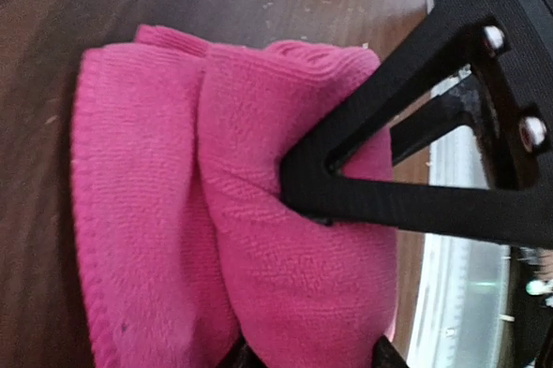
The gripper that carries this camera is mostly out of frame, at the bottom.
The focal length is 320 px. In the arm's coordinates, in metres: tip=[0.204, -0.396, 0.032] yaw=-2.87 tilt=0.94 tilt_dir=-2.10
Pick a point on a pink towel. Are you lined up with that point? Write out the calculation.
Pink towel: pixel (192, 249)
Where the gripper would land if lowered vertically: (311, 351)
Offset right in the image ~ -0.034 m
Offset up in the image ~ 0.033 m
Image right, in the arm's axes = (cos(yaw), sin(yaw)) = (cos(-2.87), sin(-2.87)) = (-0.963, -0.268)
Image up, in the arm's axes = (-sin(yaw), cos(yaw)) = (0.268, -0.963)
Move = offset right * image right + offset up * image up = -0.034 * (-0.963, -0.268) + 0.033 * (0.268, -0.963) = (0.042, -0.023) m
Goal = tip + move = (0.204, -0.396) + (0.042, -0.023) = (0.246, -0.419) m
Distance to move = sqrt(0.042**2 + (-0.023)**2) = 0.048 m
Lined up (within 0.02 m)? 0.048 >= 0.02, so no
